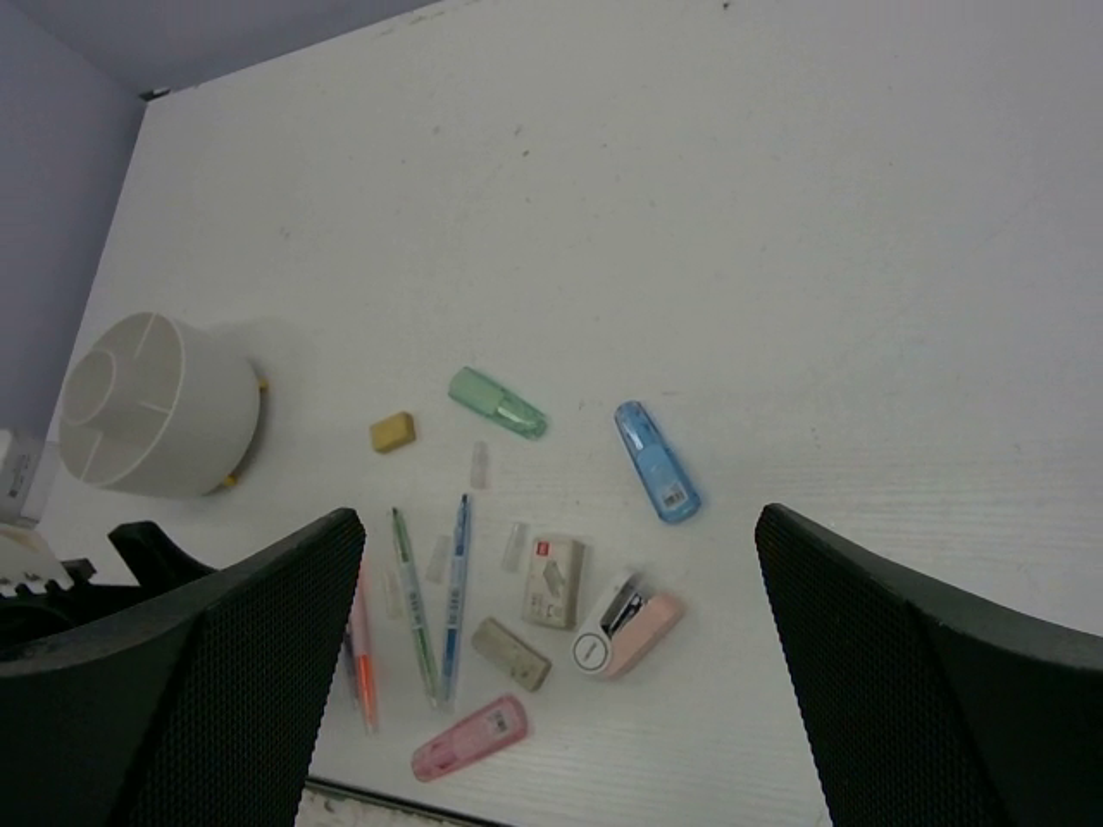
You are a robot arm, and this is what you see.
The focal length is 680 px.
the pink pen at (488, 731) real width:
0.026m
the white-and-blue pen at (461, 541) to the green marker at (416, 610) straight line:
0.058m
